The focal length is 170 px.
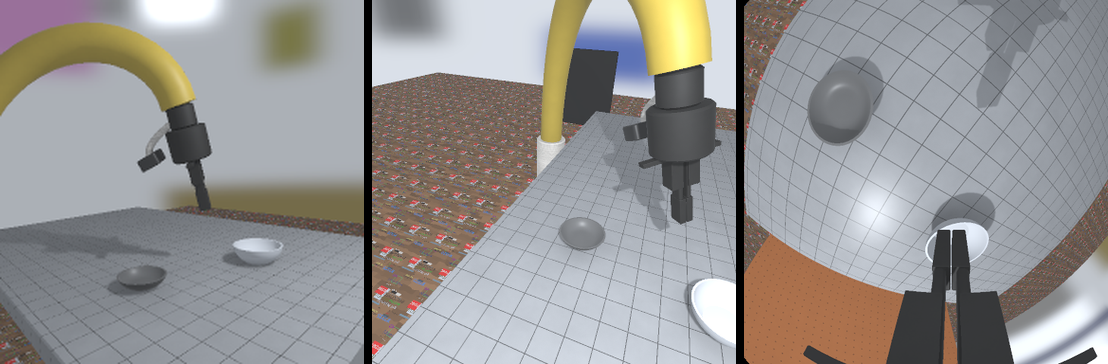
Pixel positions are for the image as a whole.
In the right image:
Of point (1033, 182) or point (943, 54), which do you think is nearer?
point (943, 54)

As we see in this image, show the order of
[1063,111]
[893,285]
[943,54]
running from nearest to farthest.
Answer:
[943,54]
[1063,111]
[893,285]

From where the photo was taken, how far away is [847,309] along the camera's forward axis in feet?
1.230

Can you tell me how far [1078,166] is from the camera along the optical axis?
0.750 ft

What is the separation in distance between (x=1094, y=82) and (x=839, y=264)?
0.613m

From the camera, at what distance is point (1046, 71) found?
0.158 m

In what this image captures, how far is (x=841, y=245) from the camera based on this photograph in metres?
0.261

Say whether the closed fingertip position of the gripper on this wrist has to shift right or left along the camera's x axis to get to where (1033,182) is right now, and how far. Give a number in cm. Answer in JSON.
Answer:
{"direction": "right", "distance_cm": 15.6}

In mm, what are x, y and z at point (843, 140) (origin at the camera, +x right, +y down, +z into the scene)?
(-96, -46, 174)

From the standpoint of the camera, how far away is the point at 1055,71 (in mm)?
156

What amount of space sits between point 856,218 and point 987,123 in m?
0.229

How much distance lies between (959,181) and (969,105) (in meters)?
0.100

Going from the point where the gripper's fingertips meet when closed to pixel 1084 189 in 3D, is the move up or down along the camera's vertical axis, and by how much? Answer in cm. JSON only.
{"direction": "up", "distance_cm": 2.6}

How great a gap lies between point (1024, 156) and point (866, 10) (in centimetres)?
29.6

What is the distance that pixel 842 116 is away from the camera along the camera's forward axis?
17.4 centimetres

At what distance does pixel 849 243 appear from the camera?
0.260 m

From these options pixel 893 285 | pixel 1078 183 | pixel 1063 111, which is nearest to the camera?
pixel 1063 111

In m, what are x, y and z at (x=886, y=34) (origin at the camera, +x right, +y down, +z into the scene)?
(-0.053, -0.168, 0.138)

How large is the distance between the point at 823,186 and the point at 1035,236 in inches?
15.99

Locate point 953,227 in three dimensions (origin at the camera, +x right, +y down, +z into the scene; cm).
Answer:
(4.2, 7.0, 25.3)

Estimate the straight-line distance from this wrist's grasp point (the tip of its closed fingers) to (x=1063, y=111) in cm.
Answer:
25.9

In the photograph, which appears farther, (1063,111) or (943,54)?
(1063,111)

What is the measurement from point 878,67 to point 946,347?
762mm

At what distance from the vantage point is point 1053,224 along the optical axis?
286 mm

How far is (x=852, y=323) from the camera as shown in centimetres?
34.0

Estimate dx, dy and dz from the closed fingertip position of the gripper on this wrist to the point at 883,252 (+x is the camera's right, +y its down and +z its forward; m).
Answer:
(-0.096, 0.077, 0.154)

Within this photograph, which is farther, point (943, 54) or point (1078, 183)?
point (1078, 183)
